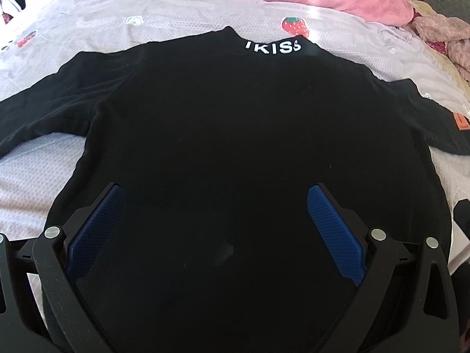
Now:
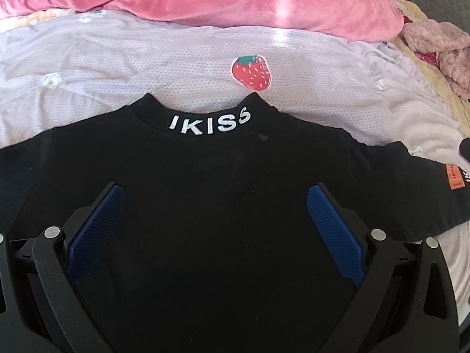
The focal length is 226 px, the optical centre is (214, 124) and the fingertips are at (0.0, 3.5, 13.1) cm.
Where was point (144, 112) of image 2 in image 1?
[226, 36]
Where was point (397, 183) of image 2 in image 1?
[411, 105]
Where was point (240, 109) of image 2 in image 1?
[294, 40]
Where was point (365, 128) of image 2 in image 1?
[382, 69]
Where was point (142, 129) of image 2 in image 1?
[224, 46]
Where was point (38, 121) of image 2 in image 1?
[129, 42]
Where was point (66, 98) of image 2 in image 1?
[153, 30]
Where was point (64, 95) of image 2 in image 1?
[151, 28]
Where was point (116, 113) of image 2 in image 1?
[204, 35]
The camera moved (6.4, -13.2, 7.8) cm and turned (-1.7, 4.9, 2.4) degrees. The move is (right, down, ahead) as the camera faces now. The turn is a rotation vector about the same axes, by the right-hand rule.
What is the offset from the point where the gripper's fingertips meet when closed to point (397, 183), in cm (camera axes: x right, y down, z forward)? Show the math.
Match in image 1: (411, 105)
Lens distortion: too large to triangulate
Estimated depth ≈ 21.5 cm
Right of the camera ≈ 23.9 cm
Down from the camera ≈ 7.8 cm
From the fingertips = (right, down, depth) − fingertips = (23.9, 7.8, 21.5) − (0.0, 3.5, 13.1) = (23.9, 4.3, 8.4) cm
Between the fingers? no
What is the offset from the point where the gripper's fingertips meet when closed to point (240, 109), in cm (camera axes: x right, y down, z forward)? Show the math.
Match in image 1: (294, 40)
Lens distortion: too large to triangulate
Estimated depth ≈ 26.1 cm
Right of the camera = (x − centre x) × depth ÷ focal length = (240 − 214) × 26.1 ÷ 226 = 3.0 cm
Down from the camera = (y − centre y) × depth ÷ focal length = (109 − 124) × 26.1 ÷ 226 = -1.7 cm
From the fingertips = (right, down, depth) − fingertips = (3.0, -1.7, 26.1) − (0.0, 3.5, 13.1) = (3.0, -5.2, 13.0) cm
Between the fingers? no
